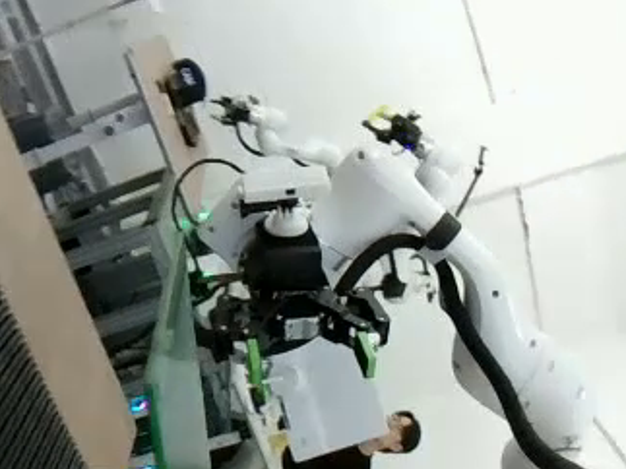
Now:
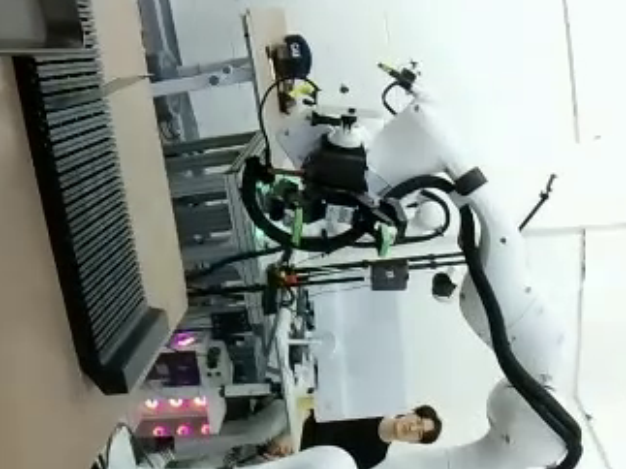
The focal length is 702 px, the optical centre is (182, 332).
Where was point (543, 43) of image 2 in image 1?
[439, 10]
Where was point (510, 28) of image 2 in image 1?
[402, 1]
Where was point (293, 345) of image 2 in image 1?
[253, 389]
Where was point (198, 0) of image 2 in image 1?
[76, 42]
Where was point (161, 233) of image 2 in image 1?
[86, 365]
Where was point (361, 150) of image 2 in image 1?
[310, 235]
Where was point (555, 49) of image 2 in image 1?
[452, 13]
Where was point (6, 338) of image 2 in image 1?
out of view
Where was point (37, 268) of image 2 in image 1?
out of view
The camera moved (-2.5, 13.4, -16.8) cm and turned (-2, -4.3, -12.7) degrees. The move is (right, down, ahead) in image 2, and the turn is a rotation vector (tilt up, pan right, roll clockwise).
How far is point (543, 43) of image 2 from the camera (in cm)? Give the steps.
In image 1: (439, 10)
Lens distortion: too large to triangulate
Depth ≈ 325.3 cm
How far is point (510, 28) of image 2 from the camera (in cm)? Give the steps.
In image 1: (402, 1)
Lens distortion: too large to triangulate
Depth ≈ 326.2 cm
